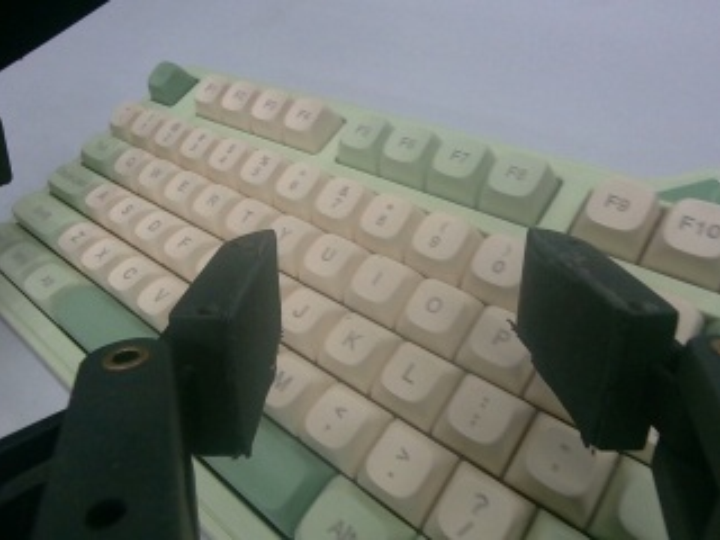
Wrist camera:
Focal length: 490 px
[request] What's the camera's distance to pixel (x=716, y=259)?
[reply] 11.1 cm.
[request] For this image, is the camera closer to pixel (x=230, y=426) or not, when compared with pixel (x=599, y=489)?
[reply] Yes.
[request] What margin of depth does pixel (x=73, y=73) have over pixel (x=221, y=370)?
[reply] 28.2 cm.
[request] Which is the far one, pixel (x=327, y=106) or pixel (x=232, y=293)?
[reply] Pixel (x=327, y=106).
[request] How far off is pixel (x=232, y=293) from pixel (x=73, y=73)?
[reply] 36.5 cm.
